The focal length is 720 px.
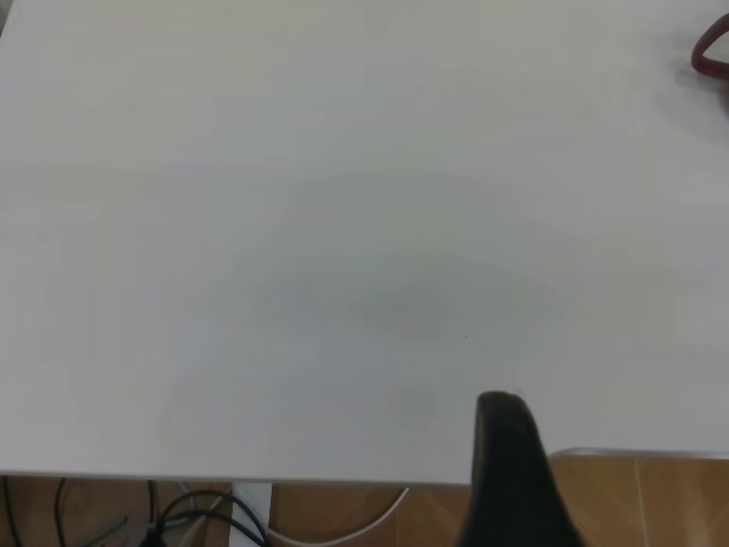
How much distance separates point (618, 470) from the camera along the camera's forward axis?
4.363 ft

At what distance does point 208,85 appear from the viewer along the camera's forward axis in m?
0.602

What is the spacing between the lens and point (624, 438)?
47.0 cm

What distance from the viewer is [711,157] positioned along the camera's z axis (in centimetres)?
55.7

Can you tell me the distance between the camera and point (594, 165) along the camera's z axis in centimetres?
55.7

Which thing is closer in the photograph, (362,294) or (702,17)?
(362,294)

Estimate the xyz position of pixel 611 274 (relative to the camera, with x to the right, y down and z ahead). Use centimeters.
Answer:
(17.7, 0.1, 51.9)

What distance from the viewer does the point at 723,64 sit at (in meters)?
0.566

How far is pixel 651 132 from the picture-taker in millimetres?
568

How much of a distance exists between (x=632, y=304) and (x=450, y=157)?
0.572 feet

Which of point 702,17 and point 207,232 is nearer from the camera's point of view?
point 207,232

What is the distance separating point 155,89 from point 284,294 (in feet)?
0.715

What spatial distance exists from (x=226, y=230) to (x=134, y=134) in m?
0.120

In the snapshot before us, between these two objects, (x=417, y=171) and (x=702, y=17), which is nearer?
(x=417, y=171)

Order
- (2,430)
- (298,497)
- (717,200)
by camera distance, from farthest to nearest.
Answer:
1. (298,497)
2. (717,200)
3. (2,430)

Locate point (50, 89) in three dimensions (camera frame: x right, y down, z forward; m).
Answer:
(-0.258, -0.152, 0.605)

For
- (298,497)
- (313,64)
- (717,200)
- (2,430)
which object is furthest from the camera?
(298,497)

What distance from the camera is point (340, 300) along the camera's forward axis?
20.37 inches

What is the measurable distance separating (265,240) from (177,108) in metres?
0.145

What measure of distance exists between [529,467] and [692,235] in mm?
486

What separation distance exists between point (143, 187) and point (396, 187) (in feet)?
0.639

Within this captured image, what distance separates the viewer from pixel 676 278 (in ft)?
1.693

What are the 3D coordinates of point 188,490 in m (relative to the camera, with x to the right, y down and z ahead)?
(-0.336, 0.416, 1.392)
